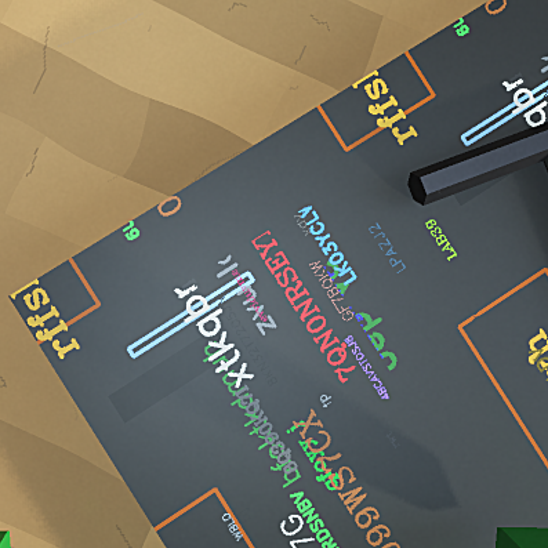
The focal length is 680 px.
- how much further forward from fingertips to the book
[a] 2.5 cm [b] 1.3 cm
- [b] 1.3 cm
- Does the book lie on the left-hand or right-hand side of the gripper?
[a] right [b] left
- [a] right
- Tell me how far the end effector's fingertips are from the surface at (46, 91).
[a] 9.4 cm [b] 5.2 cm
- [a] 9.4 cm
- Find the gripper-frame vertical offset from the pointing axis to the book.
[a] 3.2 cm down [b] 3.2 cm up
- [b] 3.2 cm up
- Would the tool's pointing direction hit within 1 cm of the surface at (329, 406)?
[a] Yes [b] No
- [b] No
